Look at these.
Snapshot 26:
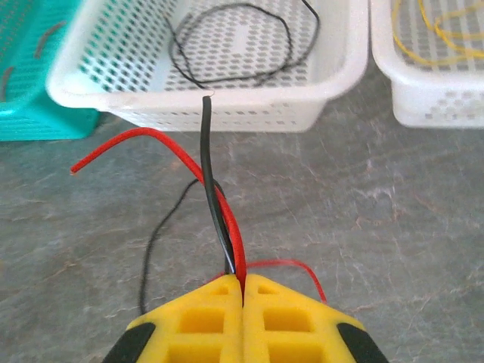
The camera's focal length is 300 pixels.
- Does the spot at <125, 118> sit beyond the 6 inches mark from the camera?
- yes
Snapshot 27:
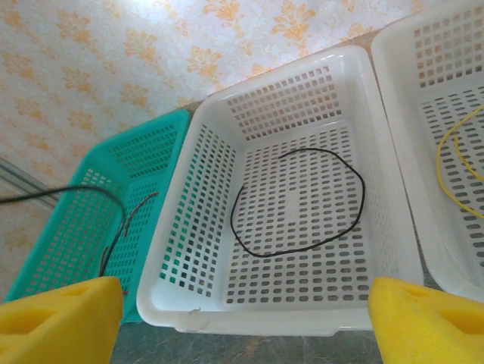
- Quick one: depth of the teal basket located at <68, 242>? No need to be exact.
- 20 inches
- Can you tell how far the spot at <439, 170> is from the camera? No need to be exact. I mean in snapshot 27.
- 13 inches
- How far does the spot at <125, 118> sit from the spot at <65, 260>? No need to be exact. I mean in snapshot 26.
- 6 inches
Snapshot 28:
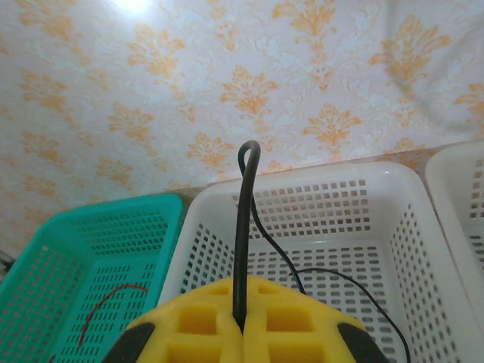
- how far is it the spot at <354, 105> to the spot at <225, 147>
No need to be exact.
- 6 inches
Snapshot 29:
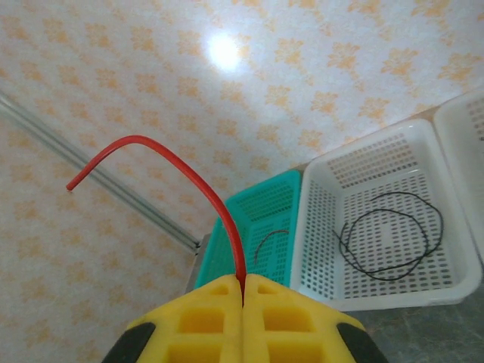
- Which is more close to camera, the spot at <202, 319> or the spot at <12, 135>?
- the spot at <202, 319>
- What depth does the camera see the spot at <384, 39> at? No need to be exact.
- 19 inches
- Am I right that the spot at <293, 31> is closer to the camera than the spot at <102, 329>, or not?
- yes
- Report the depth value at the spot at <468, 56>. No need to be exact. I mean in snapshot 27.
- 15 inches
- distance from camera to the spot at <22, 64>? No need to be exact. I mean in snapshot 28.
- 12 inches
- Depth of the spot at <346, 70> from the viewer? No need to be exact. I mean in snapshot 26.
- 8 inches
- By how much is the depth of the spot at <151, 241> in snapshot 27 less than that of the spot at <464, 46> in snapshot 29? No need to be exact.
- 5 inches
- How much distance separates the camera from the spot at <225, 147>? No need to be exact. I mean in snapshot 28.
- 14 inches
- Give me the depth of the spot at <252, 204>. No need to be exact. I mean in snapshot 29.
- 32 inches
